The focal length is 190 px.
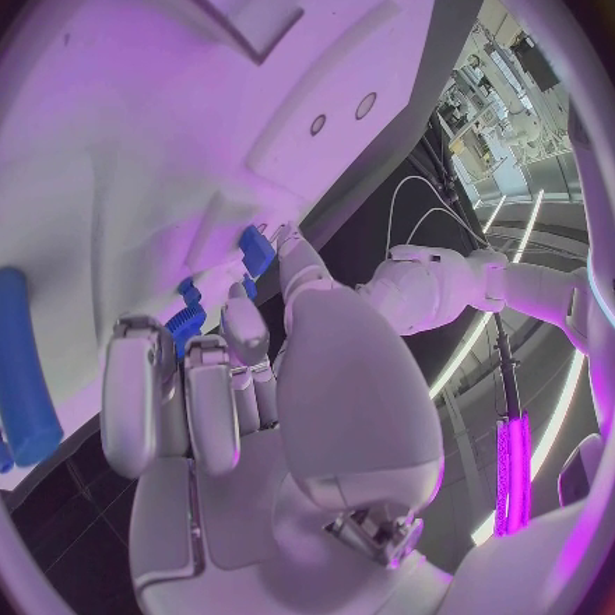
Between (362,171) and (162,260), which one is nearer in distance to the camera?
(162,260)

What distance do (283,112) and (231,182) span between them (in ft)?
0.134

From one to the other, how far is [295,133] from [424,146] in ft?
2.399

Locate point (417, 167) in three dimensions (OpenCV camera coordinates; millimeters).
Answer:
(374, -378, 515)

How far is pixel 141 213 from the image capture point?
0.056 metres

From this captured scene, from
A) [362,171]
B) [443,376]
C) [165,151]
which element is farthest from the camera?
[443,376]

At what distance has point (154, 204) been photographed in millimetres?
59

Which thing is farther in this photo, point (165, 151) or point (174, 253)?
point (174, 253)

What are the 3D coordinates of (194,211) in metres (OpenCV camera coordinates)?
(-0.059, -0.042, 0.085)

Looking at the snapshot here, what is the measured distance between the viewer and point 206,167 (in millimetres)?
70

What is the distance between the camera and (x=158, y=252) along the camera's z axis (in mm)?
81

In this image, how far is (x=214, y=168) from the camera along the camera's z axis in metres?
0.075

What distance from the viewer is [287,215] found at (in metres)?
0.177

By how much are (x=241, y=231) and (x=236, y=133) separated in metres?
0.066

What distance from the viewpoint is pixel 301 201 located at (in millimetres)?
183

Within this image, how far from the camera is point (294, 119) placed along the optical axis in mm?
78

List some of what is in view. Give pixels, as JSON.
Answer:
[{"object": "long blue cylinder", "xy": [18, 365]}]

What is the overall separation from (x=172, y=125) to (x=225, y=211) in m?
0.057
